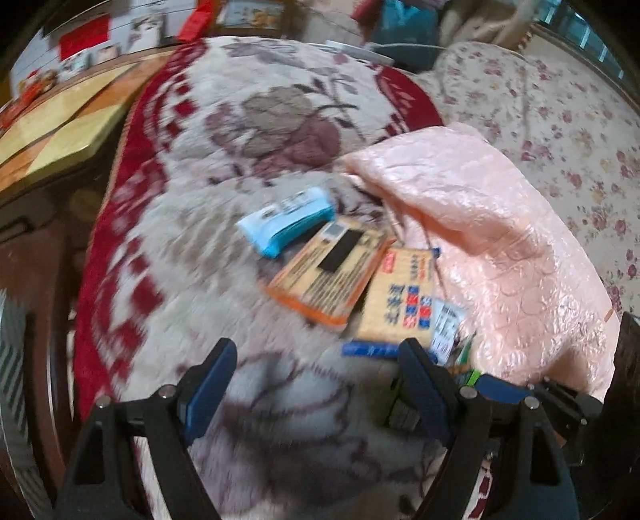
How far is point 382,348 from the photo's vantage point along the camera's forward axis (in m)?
0.163

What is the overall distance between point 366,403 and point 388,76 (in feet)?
1.691

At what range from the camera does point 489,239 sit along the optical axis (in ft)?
0.619

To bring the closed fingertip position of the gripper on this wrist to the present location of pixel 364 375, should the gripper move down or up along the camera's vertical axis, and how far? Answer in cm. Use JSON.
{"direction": "down", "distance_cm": 4.0}

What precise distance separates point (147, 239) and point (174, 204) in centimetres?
4.5

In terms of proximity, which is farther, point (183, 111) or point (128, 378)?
point (183, 111)

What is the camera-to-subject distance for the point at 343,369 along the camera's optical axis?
0.170 metres

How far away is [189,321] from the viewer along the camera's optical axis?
155mm

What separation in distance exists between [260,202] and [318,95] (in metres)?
0.184

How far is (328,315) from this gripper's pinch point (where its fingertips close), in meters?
0.028

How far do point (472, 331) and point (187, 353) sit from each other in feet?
0.770

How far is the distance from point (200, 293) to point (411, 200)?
203 millimetres

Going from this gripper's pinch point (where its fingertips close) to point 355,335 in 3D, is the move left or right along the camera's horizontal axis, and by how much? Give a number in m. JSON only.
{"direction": "right", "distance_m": 0.031}

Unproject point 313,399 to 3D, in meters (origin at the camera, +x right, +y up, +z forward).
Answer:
(-0.003, -0.084, 0.152)

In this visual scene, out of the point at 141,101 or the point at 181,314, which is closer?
the point at 181,314

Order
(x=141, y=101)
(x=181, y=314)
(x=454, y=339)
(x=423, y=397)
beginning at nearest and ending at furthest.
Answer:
(x=423, y=397), (x=181, y=314), (x=454, y=339), (x=141, y=101)

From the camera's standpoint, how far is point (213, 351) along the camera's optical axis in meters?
0.099

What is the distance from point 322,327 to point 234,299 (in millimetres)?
69

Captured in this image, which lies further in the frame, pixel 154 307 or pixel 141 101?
pixel 141 101

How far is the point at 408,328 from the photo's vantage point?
165 millimetres

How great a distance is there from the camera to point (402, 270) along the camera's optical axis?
0.205 m

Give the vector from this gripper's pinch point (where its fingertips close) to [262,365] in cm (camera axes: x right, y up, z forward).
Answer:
(-3.7, -2.6, 2.5)

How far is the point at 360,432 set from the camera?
0.145 m

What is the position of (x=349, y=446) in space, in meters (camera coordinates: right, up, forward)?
(0.022, -0.115, 0.136)

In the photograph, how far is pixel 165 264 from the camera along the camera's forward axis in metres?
0.171

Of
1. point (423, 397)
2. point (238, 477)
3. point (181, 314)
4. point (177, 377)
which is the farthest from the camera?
point (181, 314)

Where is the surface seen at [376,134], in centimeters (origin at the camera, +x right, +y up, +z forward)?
(8.2, 19.5, 29.2)
